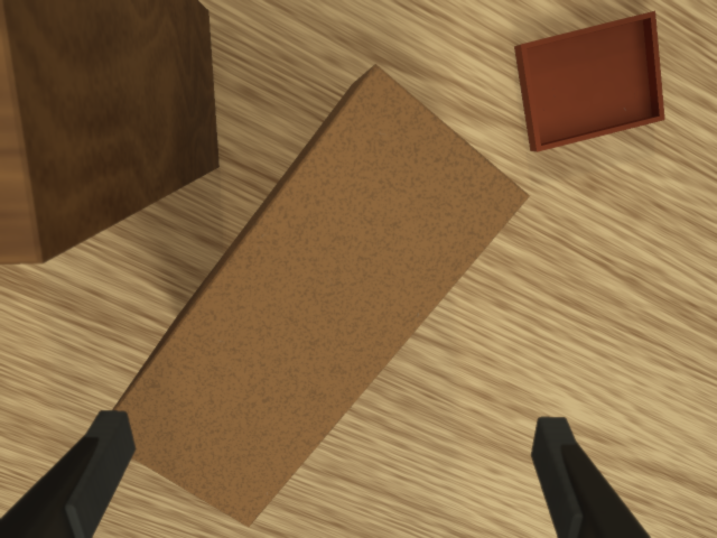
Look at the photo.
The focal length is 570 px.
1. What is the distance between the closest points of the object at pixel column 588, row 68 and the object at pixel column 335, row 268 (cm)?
5.0
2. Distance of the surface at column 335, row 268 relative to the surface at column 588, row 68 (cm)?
21.7
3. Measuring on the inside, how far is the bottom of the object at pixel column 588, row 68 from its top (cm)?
0.8
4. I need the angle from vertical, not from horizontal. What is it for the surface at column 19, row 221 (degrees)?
90
